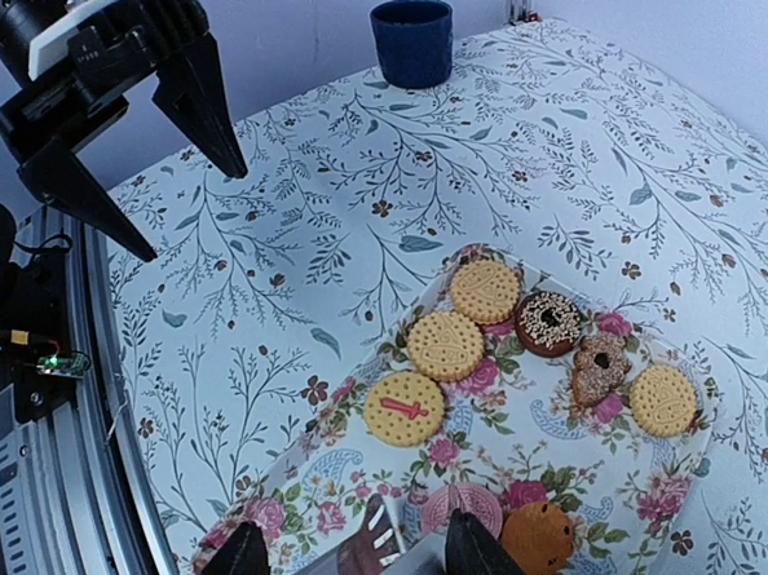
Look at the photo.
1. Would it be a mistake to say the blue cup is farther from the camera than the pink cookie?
No
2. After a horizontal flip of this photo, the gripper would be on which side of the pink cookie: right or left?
Right
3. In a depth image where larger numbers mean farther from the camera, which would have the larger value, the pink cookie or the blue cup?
The blue cup
